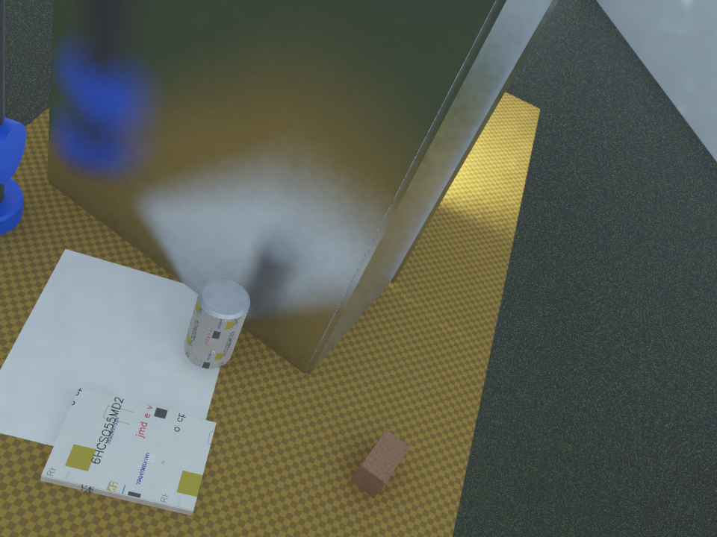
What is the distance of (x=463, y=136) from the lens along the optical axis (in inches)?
35.03

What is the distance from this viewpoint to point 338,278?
0.891 meters

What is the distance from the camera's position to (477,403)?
43.35 inches

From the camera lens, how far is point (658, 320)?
2.629m

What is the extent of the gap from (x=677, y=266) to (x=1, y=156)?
8.646 ft

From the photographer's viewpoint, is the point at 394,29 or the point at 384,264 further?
the point at 384,264

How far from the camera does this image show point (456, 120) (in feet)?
2.539

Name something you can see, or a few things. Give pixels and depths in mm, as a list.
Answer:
- can (216, 323): 903 mm

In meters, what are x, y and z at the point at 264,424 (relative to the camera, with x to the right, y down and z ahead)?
(-0.125, 0.206, 0.956)

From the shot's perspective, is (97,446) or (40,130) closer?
(97,446)

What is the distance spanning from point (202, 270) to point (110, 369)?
0.609 ft

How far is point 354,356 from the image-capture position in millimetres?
1081

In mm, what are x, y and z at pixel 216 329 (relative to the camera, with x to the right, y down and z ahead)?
(-179, 77, 912)

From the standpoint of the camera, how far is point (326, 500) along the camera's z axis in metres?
0.915

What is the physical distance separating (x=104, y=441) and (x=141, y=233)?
0.321 meters

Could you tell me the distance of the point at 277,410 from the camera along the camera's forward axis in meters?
0.976

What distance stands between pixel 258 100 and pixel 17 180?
491 millimetres

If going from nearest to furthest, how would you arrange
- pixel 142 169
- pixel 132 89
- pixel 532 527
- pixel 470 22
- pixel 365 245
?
pixel 470 22, pixel 365 245, pixel 132 89, pixel 142 169, pixel 532 527
